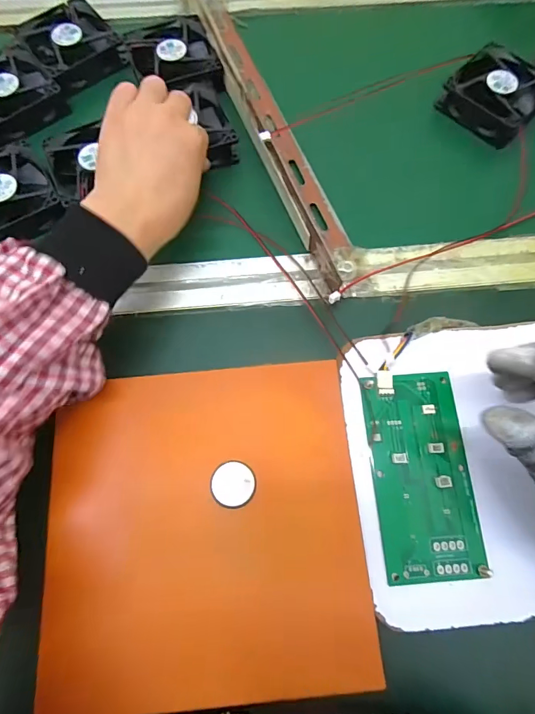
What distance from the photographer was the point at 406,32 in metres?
0.483

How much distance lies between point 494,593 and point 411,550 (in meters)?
0.058

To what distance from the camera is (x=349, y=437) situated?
28.8 centimetres

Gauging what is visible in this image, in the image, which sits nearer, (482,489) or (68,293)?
(68,293)

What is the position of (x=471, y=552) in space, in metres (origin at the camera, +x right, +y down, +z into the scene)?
(0.132, 0.125, 0.264)

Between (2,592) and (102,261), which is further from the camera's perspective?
(102,261)

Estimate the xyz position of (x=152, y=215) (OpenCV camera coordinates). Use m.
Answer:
(-0.079, -0.098, 0.284)

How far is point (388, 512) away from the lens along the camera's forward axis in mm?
272

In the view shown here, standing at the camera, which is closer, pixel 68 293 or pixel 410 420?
pixel 68 293

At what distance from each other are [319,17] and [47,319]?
45.3 centimetres

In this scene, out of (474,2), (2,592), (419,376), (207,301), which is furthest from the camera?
(474,2)

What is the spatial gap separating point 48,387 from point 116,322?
110 millimetres

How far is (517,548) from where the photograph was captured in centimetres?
27.1

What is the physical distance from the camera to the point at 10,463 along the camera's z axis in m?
0.218

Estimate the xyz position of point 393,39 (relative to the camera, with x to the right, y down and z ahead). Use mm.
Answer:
(149, -375, 487)

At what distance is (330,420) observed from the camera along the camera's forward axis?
293 millimetres

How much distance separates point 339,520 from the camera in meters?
0.272

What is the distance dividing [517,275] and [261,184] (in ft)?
0.790

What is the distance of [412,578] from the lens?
260 millimetres

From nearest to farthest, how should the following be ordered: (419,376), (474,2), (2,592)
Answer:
(2,592), (419,376), (474,2)

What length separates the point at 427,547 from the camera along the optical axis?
264 mm

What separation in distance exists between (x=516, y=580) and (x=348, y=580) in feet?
0.356

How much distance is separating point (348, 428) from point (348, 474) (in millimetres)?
31
